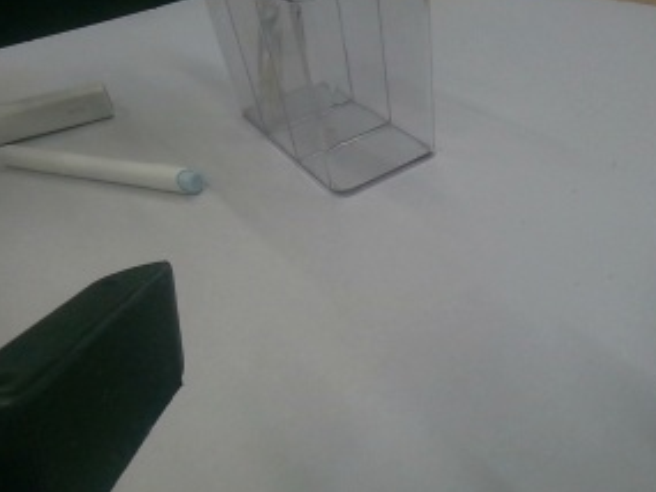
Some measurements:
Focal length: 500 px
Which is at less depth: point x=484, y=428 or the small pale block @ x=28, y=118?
point x=484, y=428
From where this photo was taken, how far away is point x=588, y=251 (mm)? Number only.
181
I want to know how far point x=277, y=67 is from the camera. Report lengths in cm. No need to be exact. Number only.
22
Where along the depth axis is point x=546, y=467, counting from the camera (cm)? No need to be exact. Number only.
13
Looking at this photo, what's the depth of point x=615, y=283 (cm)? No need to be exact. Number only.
17
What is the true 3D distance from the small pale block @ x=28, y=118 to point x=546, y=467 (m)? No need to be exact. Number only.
0.35
